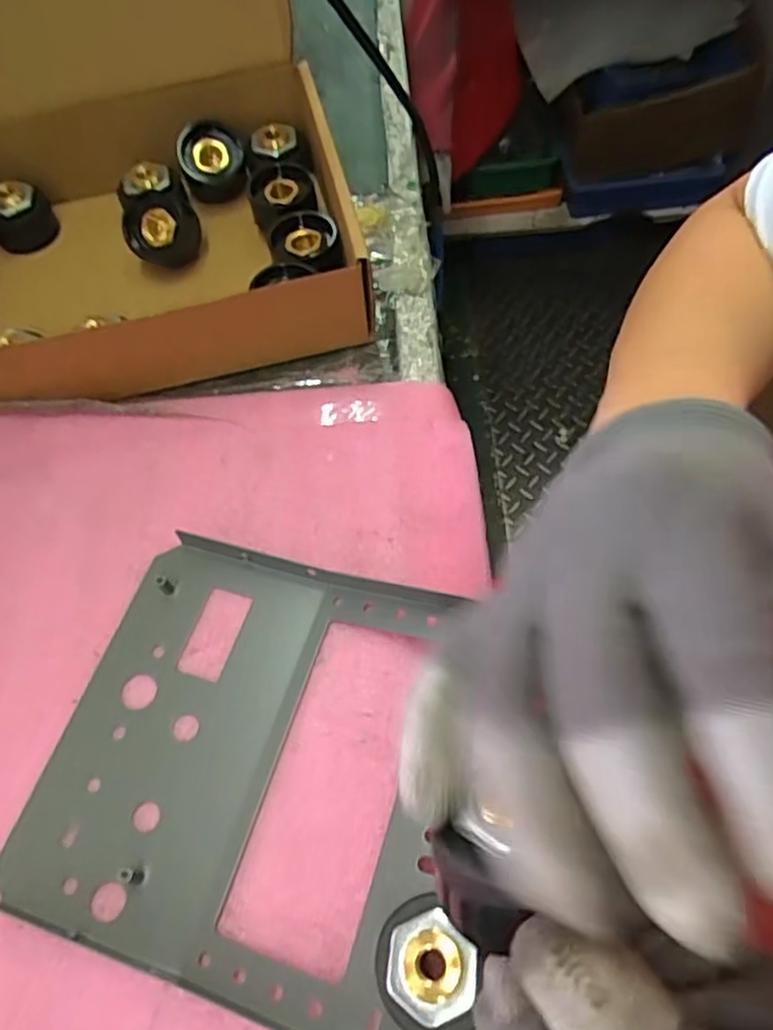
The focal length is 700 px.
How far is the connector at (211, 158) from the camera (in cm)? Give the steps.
Edge pixels: (211, 121), (211, 205)
Real size ≈ 5.2 cm
Size in pixels = 205 − 121 = 84 px
Depth = focal length × real size ÷ size in pixels = 700 × 5.2 ÷ 84 = 43.3 cm
